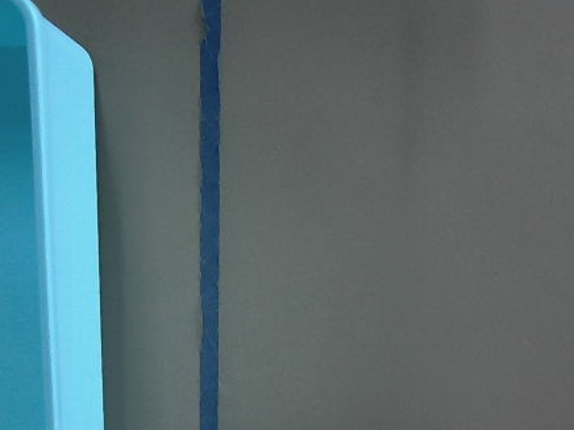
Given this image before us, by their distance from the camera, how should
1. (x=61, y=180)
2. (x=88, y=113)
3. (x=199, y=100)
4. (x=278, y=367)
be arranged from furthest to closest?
(x=278, y=367), (x=199, y=100), (x=88, y=113), (x=61, y=180)

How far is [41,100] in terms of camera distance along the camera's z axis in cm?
20.7

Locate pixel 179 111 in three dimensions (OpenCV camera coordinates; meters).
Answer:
(-0.055, -0.053, 0.312)

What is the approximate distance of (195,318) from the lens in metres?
0.330

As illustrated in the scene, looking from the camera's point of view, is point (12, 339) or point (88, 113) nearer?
point (88, 113)

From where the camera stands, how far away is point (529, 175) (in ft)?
1.069

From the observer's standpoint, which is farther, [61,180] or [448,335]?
[448,335]

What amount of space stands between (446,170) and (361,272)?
70 mm

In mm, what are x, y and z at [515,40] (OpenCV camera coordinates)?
(115, -88, 314)

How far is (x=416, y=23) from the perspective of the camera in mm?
311

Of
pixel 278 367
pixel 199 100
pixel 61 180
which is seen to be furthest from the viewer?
pixel 278 367

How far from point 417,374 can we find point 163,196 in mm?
171

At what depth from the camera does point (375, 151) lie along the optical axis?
32.0cm

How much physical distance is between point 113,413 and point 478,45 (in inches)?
10.93

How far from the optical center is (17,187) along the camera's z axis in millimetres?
310

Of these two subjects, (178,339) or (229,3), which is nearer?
(229,3)

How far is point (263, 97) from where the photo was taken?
31.3cm

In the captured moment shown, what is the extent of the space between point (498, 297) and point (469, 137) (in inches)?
3.53

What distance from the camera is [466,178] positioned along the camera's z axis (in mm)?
324

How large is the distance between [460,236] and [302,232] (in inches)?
3.35

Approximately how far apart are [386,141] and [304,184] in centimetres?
4.8

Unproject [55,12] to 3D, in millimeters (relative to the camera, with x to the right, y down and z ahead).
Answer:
(-114, -100, 301)

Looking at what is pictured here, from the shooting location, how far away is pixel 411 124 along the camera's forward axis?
0.319 meters
